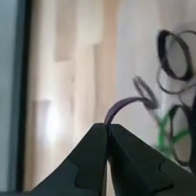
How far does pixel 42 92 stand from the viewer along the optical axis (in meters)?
0.40

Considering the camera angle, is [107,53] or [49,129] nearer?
[107,53]

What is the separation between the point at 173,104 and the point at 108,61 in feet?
0.33

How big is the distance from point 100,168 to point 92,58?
0.957ft

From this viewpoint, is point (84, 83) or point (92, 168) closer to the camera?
point (92, 168)

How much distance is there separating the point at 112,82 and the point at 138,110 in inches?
1.95

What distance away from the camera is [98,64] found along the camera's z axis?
13.60 inches

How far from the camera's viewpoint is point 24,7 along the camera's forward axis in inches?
16.82

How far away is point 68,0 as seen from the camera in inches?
15.31

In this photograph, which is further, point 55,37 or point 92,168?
point 55,37

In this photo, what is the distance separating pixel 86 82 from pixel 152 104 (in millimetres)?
98

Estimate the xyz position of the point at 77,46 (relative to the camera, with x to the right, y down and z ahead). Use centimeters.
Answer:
(-2.9, -7.2, 37.1)

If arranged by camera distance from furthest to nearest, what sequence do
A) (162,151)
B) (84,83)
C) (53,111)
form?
(53,111)
(84,83)
(162,151)

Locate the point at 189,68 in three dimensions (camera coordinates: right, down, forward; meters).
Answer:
(0.090, -0.030, 0.272)

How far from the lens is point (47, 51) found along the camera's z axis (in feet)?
1.33

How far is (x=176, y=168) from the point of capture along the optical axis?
0.07 m

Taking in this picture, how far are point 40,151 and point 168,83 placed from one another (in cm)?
21.3

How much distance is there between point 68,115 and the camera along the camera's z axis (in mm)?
369

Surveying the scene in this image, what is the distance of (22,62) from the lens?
0.42 metres

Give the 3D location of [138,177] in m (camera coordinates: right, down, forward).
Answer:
(0.010, 0.020, 0.068)

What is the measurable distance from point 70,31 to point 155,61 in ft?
0.47

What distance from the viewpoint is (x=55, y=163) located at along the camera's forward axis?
1.226ft

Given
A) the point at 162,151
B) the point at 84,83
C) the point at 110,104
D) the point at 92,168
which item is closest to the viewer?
the point at 92,168
